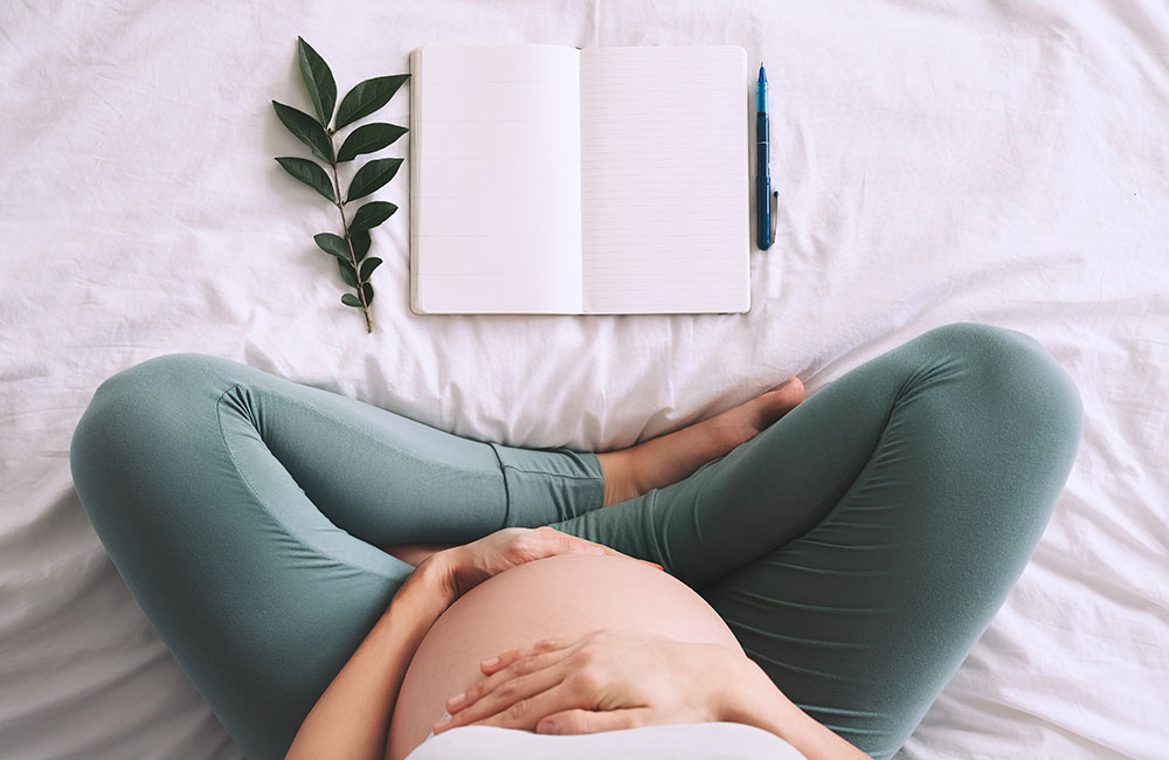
What is the depth value of the blue pen? [centimetres] A rough figure will do. Number only. 96
What is the depth value of the open notebook? [centimetres] A rough figure will do. Number only. 96
What is the depth value of the lined notebook page seen at column 665, row 179? [centimetres] A rough figure will do. Number only. 96
What is the depth value of the green leaf sprig? [centimetres] A rough figure will do. Number only. 95
What is the depth value of the point at column 780, row 60? [centimetres] A rough figure will do. Number only. 98
What is the depth value of the point at column 66, row 367? [centimetres] A rough figure will do. Number only. 92
